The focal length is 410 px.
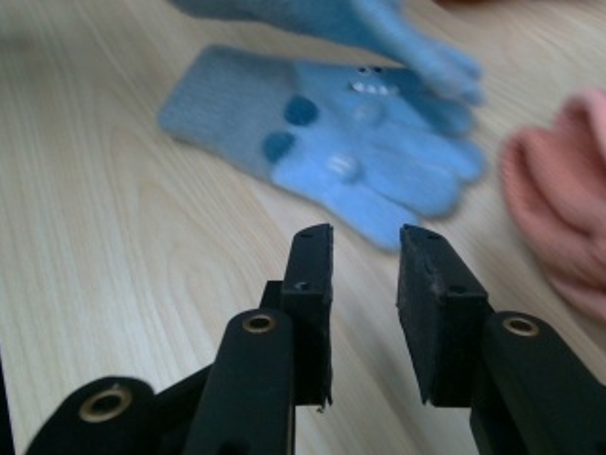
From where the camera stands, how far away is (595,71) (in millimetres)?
170

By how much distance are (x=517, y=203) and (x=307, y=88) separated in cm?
10.1

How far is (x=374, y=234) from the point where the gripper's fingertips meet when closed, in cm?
3.2

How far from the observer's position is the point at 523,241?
0.446ft

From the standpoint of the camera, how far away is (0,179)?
197 mm

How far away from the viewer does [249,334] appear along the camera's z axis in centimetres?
6.5

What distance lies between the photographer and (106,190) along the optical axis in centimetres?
18.2

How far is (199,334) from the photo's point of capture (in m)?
0.140

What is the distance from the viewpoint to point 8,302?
160 millimetres

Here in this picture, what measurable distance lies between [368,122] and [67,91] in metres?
0.165

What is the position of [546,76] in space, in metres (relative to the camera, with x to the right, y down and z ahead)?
(0.106, -0.066, 0.173)

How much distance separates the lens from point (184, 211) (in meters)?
0.168

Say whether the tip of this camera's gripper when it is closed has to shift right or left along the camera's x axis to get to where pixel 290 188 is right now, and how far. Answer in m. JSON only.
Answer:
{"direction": "left", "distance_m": 0.019}

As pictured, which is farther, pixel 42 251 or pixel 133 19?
pixel 133 19

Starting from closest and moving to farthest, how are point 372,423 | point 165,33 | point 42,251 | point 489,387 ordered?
point 489,387
point 372,423
point 42,251
point 165,33

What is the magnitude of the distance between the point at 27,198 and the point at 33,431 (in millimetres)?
101

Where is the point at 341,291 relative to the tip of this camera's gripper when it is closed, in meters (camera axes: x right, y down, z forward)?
(-0.002, 0.015, 0.027)

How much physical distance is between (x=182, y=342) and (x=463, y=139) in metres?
0.129

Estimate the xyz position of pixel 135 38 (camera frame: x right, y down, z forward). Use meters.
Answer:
(-0.096, -0.108, 0.240)

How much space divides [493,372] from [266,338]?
0.035 meters

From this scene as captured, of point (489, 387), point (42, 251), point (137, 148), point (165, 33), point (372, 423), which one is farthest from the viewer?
point (165, 33)

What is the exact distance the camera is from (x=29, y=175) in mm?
195

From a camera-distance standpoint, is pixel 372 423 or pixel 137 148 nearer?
pixel 372 423

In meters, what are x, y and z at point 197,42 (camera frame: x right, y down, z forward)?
(-0.057, -0.101, 0.228)

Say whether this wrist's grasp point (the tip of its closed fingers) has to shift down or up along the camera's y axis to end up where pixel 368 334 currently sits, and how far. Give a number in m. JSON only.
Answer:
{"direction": "down", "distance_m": 0.028}

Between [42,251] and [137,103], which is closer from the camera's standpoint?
[42,251]

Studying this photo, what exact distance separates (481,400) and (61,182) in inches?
7.46
